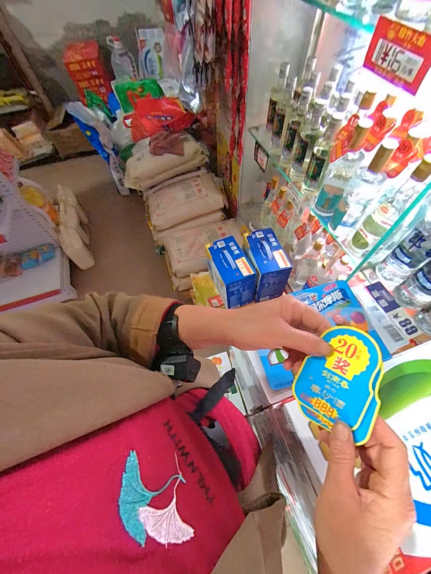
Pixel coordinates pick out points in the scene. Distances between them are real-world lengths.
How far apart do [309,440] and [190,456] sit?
18.5cm

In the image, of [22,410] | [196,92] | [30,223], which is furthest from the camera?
[30,223]

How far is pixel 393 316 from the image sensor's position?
1.813 feet

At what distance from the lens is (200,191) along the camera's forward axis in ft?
4.213

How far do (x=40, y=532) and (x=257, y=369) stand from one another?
1.580 ft

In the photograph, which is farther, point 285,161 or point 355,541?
point 285,161

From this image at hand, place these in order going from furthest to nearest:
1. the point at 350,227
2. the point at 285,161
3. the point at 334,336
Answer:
the point at 285,161 → the point at 350,227 → the point at 334,336

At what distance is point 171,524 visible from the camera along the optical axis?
17.4cm

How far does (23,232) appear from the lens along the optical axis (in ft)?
4.222

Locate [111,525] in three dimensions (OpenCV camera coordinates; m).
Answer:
(-0.067, 0.155, 0.154)

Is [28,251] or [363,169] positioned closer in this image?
[363,169]

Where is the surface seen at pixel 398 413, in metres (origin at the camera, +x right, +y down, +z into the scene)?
(0.260, 0.179, 0.336)

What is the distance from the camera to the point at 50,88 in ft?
5.541

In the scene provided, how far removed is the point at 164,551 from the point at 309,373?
191mm

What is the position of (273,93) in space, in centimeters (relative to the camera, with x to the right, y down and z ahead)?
(20.0, -66.2, 80.8)

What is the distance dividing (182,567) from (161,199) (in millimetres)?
1331

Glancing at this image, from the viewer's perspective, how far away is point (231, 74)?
0.792 meters

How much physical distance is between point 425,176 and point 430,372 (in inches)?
14.14

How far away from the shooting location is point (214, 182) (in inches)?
53.52

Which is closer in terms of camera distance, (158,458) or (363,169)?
(158,458)

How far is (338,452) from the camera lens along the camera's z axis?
0.706 ft

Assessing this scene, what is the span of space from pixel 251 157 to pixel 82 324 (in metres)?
1.089

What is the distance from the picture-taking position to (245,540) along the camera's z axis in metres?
0.174
